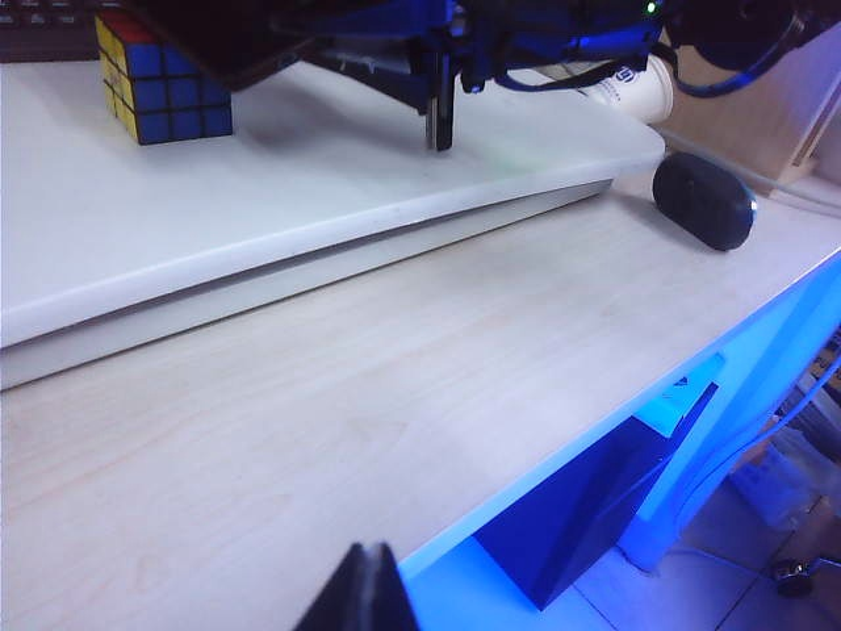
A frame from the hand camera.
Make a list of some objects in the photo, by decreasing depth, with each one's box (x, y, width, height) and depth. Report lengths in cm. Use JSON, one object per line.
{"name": "clear plastic bag", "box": [731, 443, 88, 88], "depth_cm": 128.9}
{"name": "dark blue box", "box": [474, 383, 243, 227], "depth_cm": 90.6}
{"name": "black computer mouse", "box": [653, 152, 104, 99], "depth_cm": 48.6}
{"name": "black keyboard", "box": [0, 0, 121, 62], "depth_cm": 41.0}
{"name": "rubik's cube", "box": [96, 11, 137, 134], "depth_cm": 34.3}
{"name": "white board", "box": [1, 62, 663, 286], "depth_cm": 28.9}

